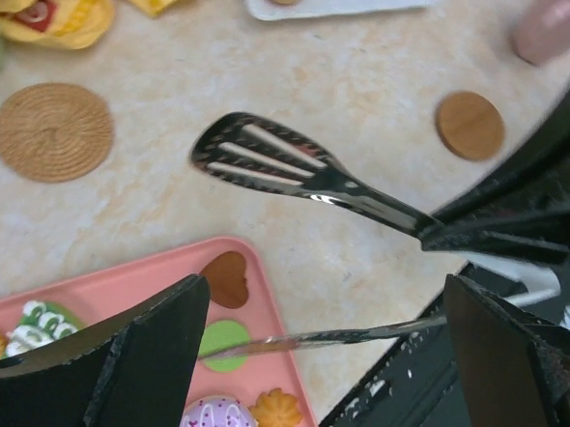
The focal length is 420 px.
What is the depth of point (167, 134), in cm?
40.7
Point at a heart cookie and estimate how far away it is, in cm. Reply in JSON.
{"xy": [225, 270], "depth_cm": 37.5}
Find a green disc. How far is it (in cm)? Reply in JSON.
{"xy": [225, 332], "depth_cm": 36.3}
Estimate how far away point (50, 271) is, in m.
0.351
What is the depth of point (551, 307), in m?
0.452
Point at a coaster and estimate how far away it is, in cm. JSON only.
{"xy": [54, 121], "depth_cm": 37.9}
